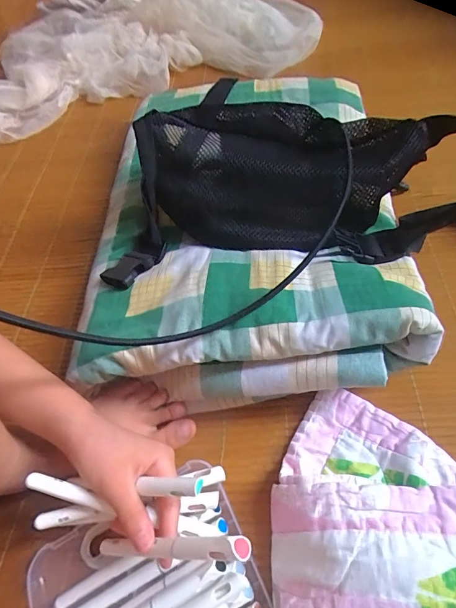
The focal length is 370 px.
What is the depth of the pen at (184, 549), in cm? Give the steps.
Edges: (100, 543), (251, 549)
Physical size parallel to the image plane ≈ 9.8 cm
Size in the image = √((251 − 100)² + (549 − 543)²) = 151 px
Depth = focal length × physical size / size in the image = 370 × 9.8 / 151 = 24.0 cm
